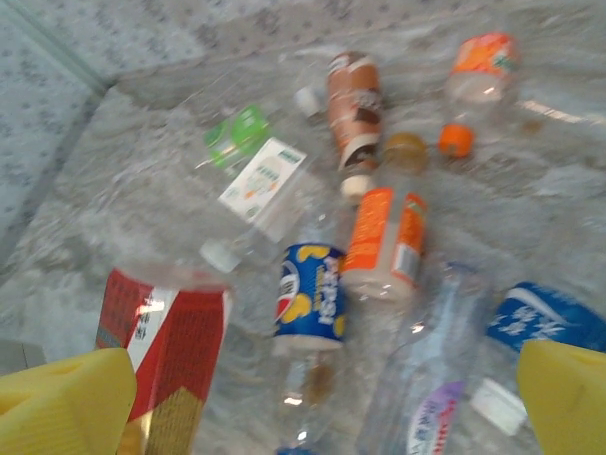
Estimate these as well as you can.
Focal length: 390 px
How far are the gripper fingertips from the blue-label bottle located at (x=310, y=295)? Give it in cm.
=> 21.7
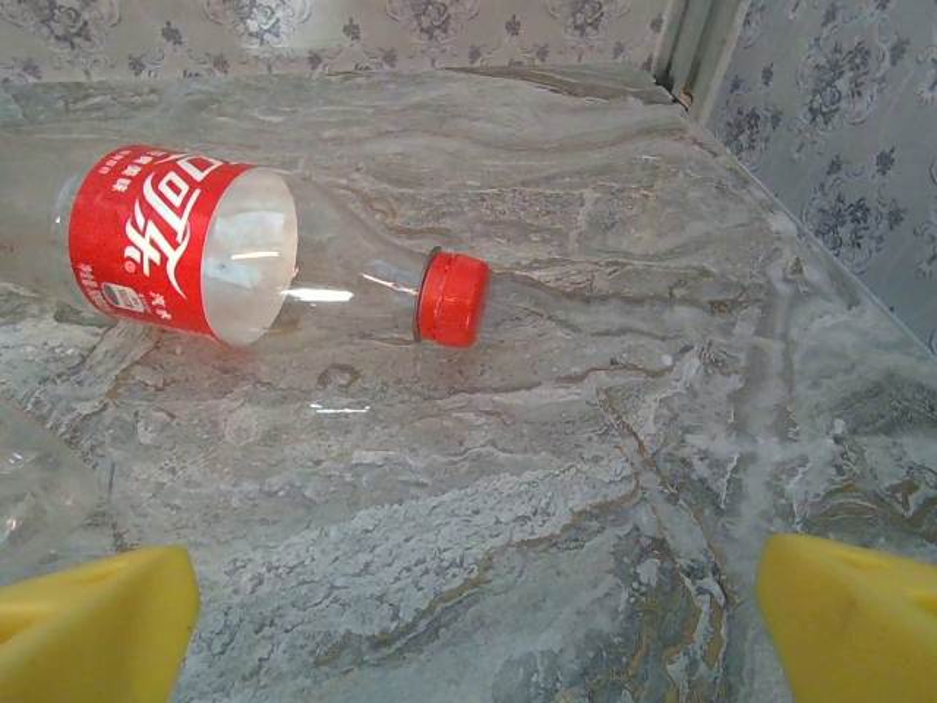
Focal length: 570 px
How far are the gripper fingertips from the red-labelled bottle located at (x=192, y=242)? Give it in cm.
=> 13.1
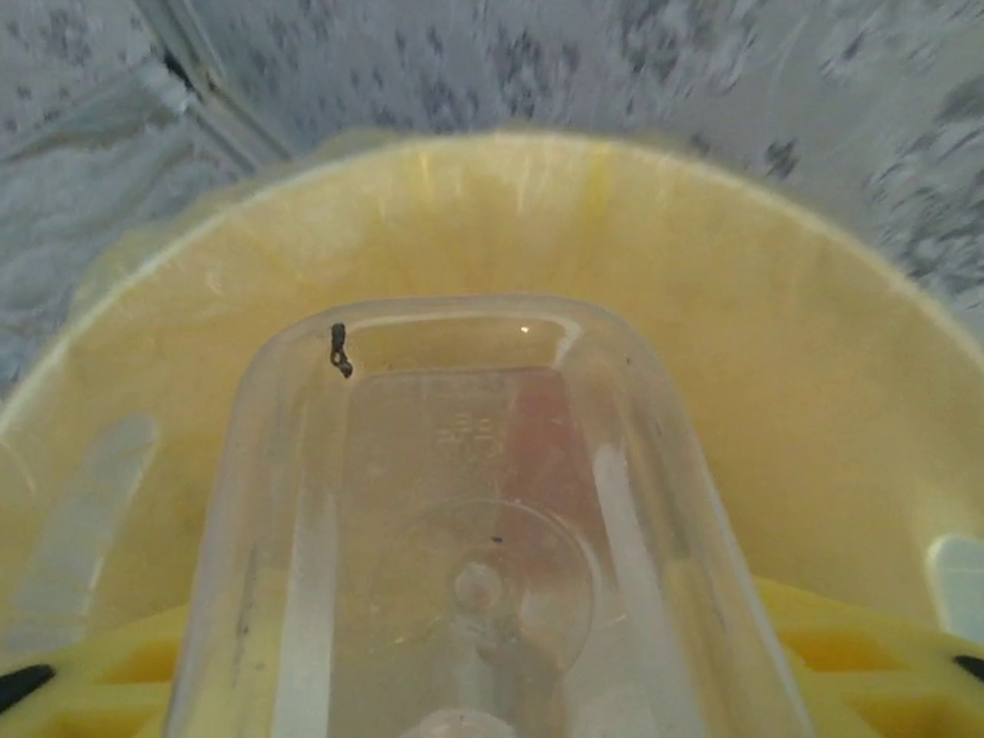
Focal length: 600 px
How far are the gripper fingertips from the yellow-lined bin located at (x=800, y=354)? Give it in cm.
=> 14.1
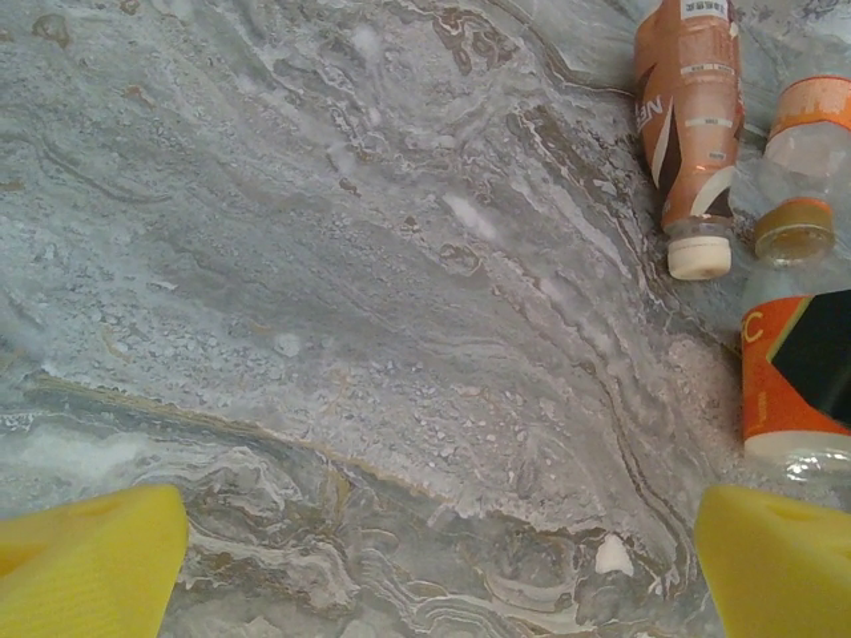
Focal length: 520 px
How far are the gripper fingertips from the brown bottle located at (x=688, y=118)? Give it in cm.
=> 28.2
